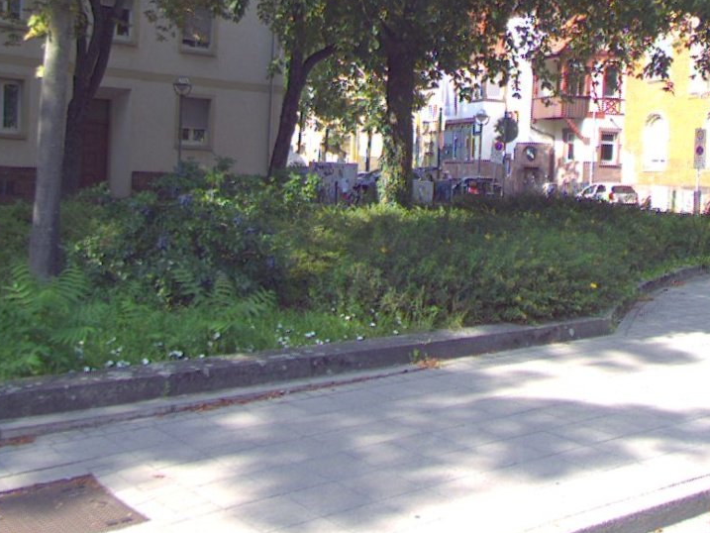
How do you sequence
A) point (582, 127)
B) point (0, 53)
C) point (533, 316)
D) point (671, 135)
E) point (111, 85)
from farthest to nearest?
point (582, 127) → point (671, 135) → point (111, 85) → point (0, 53) → point (533, 316)

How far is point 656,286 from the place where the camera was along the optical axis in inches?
447

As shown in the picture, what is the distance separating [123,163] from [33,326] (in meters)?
25.6

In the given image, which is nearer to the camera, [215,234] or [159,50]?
[215,234]

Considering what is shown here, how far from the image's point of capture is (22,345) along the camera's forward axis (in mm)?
5598

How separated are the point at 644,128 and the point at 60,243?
41.8 m

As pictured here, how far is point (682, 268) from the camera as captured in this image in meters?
12.6

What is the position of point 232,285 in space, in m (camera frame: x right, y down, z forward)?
(-0.82, 0.12, 6.50)

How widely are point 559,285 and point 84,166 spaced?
79.7 feet

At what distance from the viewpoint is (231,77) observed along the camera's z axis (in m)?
32.5

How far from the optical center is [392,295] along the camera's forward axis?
7.57 meters

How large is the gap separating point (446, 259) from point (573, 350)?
1.30 meters

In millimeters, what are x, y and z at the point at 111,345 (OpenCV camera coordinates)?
(-1558, 480, 6266)

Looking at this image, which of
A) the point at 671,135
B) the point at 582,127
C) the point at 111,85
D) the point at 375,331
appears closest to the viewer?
the point at 375,331

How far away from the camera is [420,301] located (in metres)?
7.58

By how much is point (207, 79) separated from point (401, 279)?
25.5 meters

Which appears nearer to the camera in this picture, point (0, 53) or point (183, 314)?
point (183, 314)

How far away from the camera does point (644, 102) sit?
47825mm

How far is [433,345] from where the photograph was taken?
712cm

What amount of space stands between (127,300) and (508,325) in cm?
291

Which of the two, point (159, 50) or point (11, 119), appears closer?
point (11, 119)

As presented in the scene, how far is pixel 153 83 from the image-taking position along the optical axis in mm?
30687

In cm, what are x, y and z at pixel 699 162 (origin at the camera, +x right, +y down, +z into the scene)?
(1363, -396, 3944)
